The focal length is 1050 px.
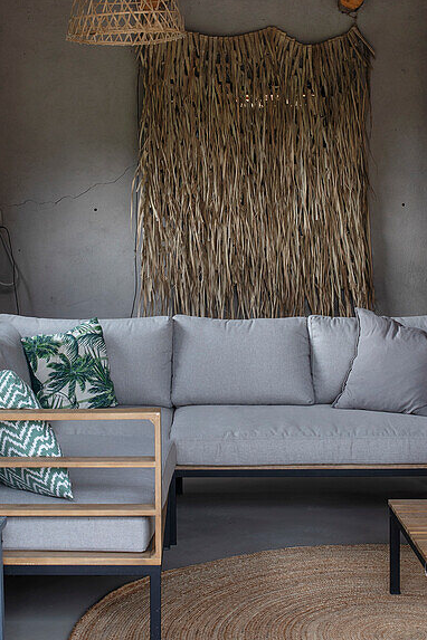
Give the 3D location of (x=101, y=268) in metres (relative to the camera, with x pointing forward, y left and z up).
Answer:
(6.38, 0.69, 0.32)

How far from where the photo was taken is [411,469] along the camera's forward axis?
435 cm

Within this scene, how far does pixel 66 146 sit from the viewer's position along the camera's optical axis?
6.36 metres

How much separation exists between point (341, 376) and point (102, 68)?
8.63ft

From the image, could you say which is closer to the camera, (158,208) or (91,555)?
(91,555)

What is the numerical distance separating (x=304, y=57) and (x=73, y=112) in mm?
1443

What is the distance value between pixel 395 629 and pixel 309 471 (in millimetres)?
986

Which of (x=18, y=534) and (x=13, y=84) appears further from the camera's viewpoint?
(x=13, y=84)

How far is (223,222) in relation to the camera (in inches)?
243

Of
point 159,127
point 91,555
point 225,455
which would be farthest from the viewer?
point 159,127

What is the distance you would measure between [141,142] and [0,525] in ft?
11.8

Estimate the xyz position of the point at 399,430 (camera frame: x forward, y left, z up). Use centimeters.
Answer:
(439, -77, -46)

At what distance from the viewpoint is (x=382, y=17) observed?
6.36 metres

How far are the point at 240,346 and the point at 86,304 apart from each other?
1.78 m

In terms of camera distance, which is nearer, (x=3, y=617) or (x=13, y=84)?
(x=3, y=617)

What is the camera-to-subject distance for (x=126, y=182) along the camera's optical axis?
20.8 ft

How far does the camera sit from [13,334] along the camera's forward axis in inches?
177

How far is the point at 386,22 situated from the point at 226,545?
356 centimetres

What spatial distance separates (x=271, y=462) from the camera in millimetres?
4331

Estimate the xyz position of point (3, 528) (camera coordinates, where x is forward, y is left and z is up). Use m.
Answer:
(3.14, 0.62, -0.62)

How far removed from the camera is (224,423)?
4447 mm

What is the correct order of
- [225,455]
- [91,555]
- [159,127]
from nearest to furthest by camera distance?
[91,555]
[225,455]
[159,127]

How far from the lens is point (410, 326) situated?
4941 millimetres
